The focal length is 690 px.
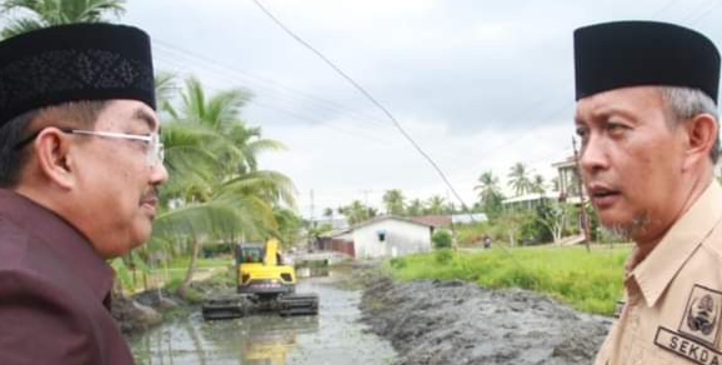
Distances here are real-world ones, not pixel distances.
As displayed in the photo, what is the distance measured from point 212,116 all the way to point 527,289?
11.0 meters

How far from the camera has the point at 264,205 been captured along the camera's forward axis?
2169 cm

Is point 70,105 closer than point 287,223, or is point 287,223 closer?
point 70,105

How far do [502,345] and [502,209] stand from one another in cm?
3799

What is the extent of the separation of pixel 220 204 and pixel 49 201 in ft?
53.9

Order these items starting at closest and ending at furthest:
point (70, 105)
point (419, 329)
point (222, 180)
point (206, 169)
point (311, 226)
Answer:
point (70, 105) < point (419, 329) < point (206, 169) < point (222, 180) < point (311, 226)

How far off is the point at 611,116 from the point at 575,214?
39.0 meters

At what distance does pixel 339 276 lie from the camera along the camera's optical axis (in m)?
35.0

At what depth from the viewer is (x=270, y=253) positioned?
19494mm

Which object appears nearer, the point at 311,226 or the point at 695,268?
the point at 695,268

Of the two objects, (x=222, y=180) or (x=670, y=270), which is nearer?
(x=670, y=270)

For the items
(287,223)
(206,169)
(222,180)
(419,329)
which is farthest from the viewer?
(287,223)

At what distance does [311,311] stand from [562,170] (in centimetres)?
4230

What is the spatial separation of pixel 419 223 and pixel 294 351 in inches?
1591

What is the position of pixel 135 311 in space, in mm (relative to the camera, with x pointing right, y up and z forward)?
(-5559, -3188, 17087)

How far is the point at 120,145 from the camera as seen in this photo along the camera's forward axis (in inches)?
60.0

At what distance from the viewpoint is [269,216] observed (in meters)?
21.4

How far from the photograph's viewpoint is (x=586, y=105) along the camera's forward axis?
5.80 ft

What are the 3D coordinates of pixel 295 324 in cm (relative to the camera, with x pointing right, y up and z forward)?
(-151, -327, 1599)

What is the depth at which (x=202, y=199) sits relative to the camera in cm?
2210

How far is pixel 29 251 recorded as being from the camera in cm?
123

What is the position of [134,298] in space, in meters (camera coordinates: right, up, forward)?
(-6.58, -3.35, 20.12)

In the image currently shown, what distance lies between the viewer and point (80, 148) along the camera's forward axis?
4.79 ft
